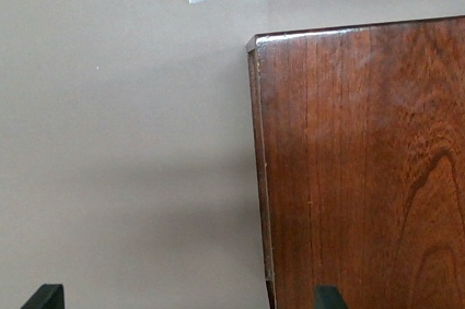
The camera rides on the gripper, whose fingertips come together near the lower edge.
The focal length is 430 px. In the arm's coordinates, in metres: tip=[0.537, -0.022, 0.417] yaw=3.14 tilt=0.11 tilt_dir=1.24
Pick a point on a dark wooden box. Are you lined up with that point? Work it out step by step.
Dark wooden box: pixel (409, 197)
Going straight down, the gripper lands at: (220, 121)
Offset right in the picture ≈ 0.174 m
Offset up in the picture ≈ -0.038 m
Picture right, in the arm's axes = (cos(yaw), sin(yaw)) = (cos(3.14), sin(3.14)) = (-1.000, 0.002)
Picture up, in the arm's axes = (-sin(yaw), cos(yaw)) = (-0.002, -1.000)
Move = offset right · picture right + offset up · picture up = 0.174 · (-1.000, 0.002) + (-0.038) · (-0.002, -1.000) = (-0.174, 0.038) m
Goal = tip + move = (0.537, -0.022) + (-0.174, 0.038) = (0.363, 0.016) m
Distance to move = √((-0.174)² + 0.038²) = 0.178 m
Lined up (within 0.02 m)? 0.178 ≥ 0.02, so no
